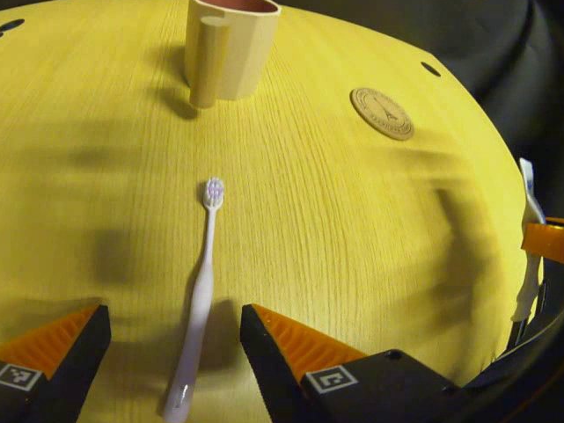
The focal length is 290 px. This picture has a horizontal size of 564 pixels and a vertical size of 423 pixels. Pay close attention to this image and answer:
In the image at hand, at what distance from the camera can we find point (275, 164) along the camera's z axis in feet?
0.709

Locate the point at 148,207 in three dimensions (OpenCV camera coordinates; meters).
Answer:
(-0.083, -0.002, 0.162)

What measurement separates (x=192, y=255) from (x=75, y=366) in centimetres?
10.0

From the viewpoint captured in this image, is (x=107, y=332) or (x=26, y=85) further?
(x=26, y=85)

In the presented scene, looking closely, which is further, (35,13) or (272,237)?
(35,13)

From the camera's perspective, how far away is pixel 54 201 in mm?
136

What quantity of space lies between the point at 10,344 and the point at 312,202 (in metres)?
0.206

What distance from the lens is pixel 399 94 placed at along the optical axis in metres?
0.370

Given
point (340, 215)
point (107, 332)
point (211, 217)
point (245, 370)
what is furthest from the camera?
point (340, 215)

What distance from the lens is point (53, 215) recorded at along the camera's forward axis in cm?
13.3

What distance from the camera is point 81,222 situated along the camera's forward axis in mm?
140

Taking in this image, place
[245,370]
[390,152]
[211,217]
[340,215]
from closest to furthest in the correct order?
[245,370], [211,217], [340,215], [390,152]

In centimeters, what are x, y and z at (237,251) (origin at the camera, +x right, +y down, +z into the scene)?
(-2.7, 2.8, 17.3)

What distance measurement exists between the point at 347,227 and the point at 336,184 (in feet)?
0.135

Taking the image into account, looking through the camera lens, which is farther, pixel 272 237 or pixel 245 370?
pixel 272 237

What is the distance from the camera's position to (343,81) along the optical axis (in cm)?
32.4

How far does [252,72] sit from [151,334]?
23.7 centimetres

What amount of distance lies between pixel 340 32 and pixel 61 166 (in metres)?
0.538

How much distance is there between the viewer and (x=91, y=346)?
9.2 centimetres

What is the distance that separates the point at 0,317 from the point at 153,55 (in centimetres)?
30.9

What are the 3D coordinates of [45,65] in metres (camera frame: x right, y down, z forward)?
(-0.235, -0.180, 0.180)

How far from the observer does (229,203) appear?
18.6cm

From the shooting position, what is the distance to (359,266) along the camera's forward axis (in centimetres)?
20.2
